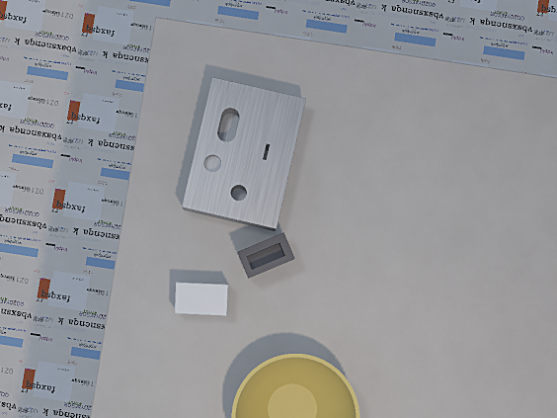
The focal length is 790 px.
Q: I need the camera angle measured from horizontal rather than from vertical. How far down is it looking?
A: 84°
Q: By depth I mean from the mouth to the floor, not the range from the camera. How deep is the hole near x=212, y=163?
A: 1.1cm
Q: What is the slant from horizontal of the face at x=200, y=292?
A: 0°
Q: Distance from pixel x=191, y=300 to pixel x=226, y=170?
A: 17.0cm
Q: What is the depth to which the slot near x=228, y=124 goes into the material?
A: 3.4cm
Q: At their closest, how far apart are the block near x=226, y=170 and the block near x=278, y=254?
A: 0.8cm
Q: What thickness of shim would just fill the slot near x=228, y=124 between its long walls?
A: 2.4cm
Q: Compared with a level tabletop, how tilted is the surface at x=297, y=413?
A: 0°
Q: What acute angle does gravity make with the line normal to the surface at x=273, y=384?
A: 44°
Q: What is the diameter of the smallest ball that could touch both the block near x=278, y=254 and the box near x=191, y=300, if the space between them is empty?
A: 2.6cm
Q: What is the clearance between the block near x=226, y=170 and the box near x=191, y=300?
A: 8.1cm
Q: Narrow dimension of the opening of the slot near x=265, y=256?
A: 1.8cm
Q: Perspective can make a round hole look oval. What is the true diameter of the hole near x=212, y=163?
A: 2.2cm
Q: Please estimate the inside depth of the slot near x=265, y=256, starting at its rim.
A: 2.2cm
